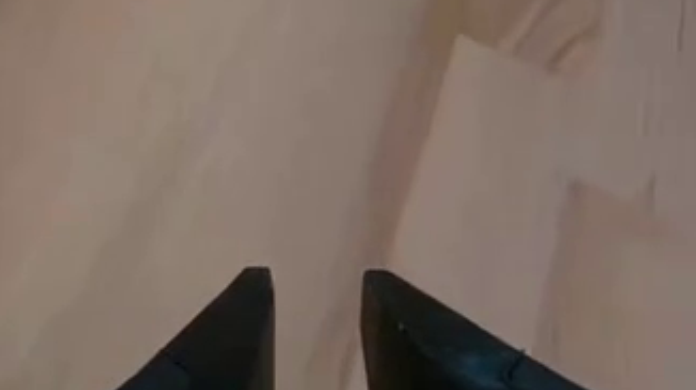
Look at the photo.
From the viewpoint of this photo, the point at (x=327, y=293) is 0.187 meters away.
Comparing how far the point at (x=3, y=69) and the point at (x=637, y=265) are from the camera, the nearer is the point at (x=3, y=69).
Along the camera's viewing axis, the point at (x=267, y=154) is 0.196 meters out.
